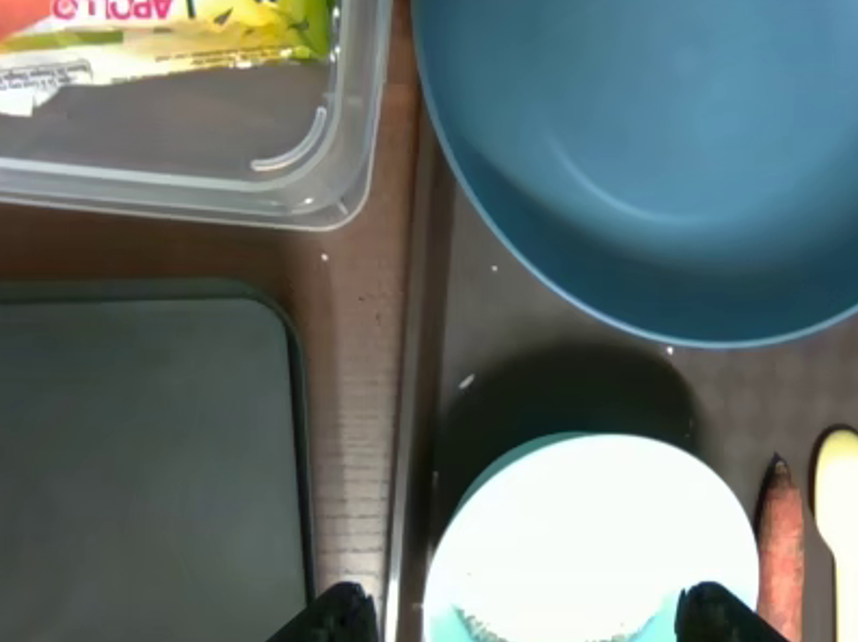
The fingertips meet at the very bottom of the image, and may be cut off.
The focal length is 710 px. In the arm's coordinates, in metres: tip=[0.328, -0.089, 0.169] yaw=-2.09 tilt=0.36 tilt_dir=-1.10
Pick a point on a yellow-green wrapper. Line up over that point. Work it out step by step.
Yellow-green wrapper: at (106, 24)
Going straight down, the gripper lands at: (423, 389)
Error right in the image ≈ -0.094 m
Error up in the image ≈ 0.117 m
Image right, in the arm's axes = (cos(yaw), sin(yaw)) = (cos(-2.09), sin(-2.09)) = (-0.496, -0.868)
Image up, in the arm's axes = (-sin(yaw), cos(yaw)) = (0.868, -0.496)
Move = error right * image right + error up * image up = -0.094 * (-0.496, -0.868) + 0.117 * (0.868, -0.496) = (0.148, 0.024) m
Goal = tip + move = (0.328, -0.089) + (0.148, 0.024) = (0.476, -0.065) m
Length of the move = sqrt(0.148^2 + 0.024^2) = 0.150 m
Lined up to begin with (within 0.02 m)? 0.150 >= 0.02, so no
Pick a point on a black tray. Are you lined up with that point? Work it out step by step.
Black tray: at (42, 500)
Going straight down, the gripper lands at: (423, 389)
Error right in the image ≈ -0.135 m
Error up in the image ≈ -0.037 m
Image right, in the arm's axes = (cos(yaw), sin(yaw)) = (cos(-2.09), sin(-2.09)) = (-0.496, -0.868)
Image up, in the arm's axes = (-sin(yaw), cos(yaw)) = (0.868, -0.496)
Move = error right * image right + error up * image up = -0.135 * (-0.496, -0.868) + (-0.037) * (0.868, -0.496) = (0.035, 0.136) m
Goal = tip + move = (0.328, -0.089) + (0.035, 0.136) = (0.363, 0.047) m
Length of the move = sqrt(0.035^2 + 0.136^2) = 0.140 m
Lined up (within 0.02 m)? 0.140 >= 0.02, so no
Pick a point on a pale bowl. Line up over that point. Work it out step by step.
Pale bowl: at (580, 586)
Going straight down, the gripper lands at: (423, 389)
Error right in the image ≈ 0.061 m
Error up in the image ≈ -0.082 m
Image right, in the arm's axes = (cos(yaw), sin(yaw)) = (cos(-2.09), sin(-2.09)) = (-0.496, -0.868)
Image up, in the arm's axes = (-sin(yaw), cos(yaw)) = (0.868, -0.496)
Move = error right * image right + error up * image up = 0.061 * (-0.496, -0.868) + (-0.082) * (0.868, -0.496) = (-0.101, -0.012) m
Goal = tip + move = (0.328, -0.089) + (-0.101, -0.012) = (0.227, -0.101) m
Length of the move = sqrt((-0.101)^2 + (-0.012)^2) = 0.102 m
Lined up to begin with (within 0.02 m)? 0.102 >= 0.02, so no
